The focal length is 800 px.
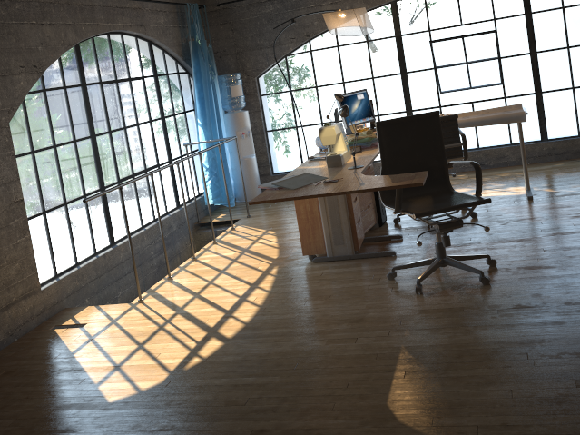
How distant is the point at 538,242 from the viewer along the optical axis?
5607 mm

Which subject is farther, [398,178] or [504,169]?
[504,169]

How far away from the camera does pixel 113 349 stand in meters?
4.67

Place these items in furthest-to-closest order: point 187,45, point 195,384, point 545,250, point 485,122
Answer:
1. point 187,45
2. point 485,122
3. point 545,250
4. point 195,384

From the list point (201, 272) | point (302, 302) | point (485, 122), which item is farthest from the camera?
point (485, 122)

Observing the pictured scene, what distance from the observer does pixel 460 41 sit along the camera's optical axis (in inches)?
801

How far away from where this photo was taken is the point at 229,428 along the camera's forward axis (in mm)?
3427

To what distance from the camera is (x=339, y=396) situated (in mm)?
3588

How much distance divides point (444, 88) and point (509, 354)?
60.8 ft

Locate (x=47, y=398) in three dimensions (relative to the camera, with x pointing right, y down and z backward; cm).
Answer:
(-123, 91, -405)

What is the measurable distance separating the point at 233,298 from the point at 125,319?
720 millimetres

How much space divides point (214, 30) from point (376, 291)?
5.15 meters

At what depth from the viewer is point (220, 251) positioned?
6.83 metres

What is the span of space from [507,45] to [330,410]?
18.2 meters

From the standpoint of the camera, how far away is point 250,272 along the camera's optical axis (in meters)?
5.95

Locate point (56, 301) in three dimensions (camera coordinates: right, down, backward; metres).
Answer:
(-1.65, 0.59, -5.64)

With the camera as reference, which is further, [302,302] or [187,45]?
[187,45]

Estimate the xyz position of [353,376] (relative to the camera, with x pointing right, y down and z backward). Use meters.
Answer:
(0.29, 0.72, -3.78)

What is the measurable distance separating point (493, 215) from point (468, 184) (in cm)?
155

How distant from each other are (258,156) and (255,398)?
5943 millimetres

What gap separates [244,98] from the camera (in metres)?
9.32

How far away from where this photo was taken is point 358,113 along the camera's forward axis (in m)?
7.29

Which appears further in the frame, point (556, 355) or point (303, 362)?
point (303, 362)
